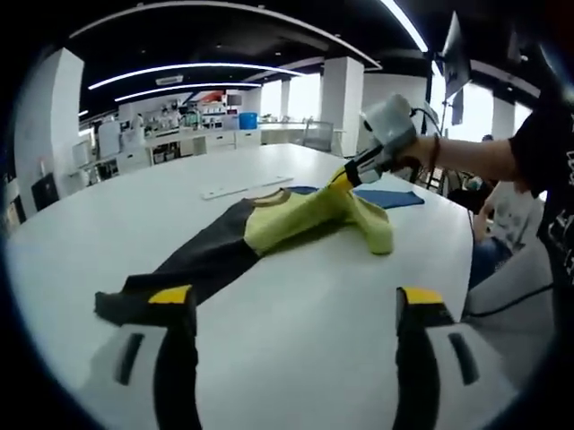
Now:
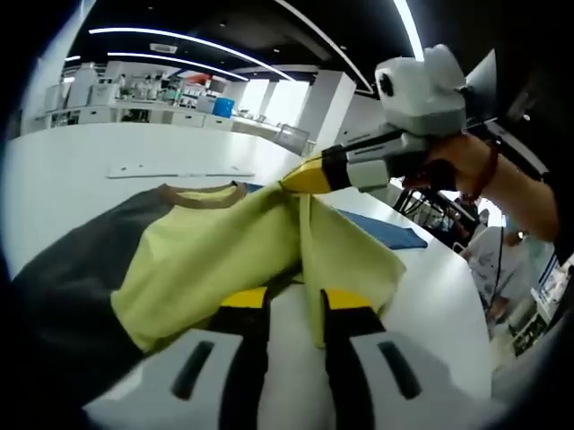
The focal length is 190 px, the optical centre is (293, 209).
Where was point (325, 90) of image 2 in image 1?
[336, 77]
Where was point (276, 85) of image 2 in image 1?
[290, 83]
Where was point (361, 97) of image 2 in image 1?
[372, 74]
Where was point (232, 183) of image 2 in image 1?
[280, 189]
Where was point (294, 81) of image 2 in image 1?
[305, 75]
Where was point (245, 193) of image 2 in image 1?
[290, 193]
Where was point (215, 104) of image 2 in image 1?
[240, 119]
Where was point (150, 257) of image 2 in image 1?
[255, 227]
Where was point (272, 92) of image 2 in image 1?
[288, 91]
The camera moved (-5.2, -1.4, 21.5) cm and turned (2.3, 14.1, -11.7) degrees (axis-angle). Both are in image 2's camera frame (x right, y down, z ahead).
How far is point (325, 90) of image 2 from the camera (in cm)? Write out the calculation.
Match in image 1: (336, 77)
Lens distortion: too large to triangulate
Depth ≈ 398.5 cm
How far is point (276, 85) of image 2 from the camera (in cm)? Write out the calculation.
Match in image 1: (290, 83)
Lens distortion: too large to triangulate
Depth ≈ 551.1 cm
